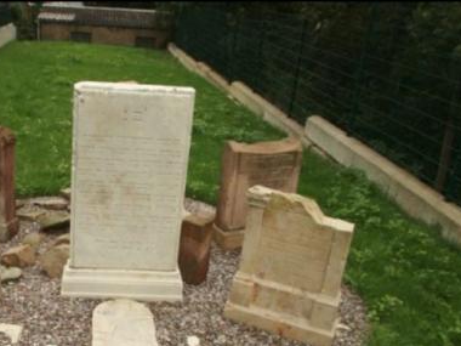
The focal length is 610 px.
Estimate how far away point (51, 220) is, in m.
6.041
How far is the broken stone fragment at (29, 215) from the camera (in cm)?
633.2
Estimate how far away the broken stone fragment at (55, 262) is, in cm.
515.6
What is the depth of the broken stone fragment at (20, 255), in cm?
527.0
